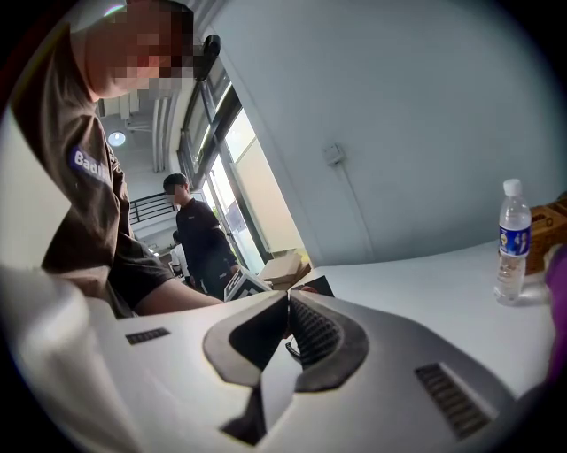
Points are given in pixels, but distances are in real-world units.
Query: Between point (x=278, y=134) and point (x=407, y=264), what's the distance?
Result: My estimate is 86.1 cm.
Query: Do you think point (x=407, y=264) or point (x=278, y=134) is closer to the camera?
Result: point (x=407, y=264)
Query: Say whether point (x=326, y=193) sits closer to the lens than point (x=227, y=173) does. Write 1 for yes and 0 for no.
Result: 1
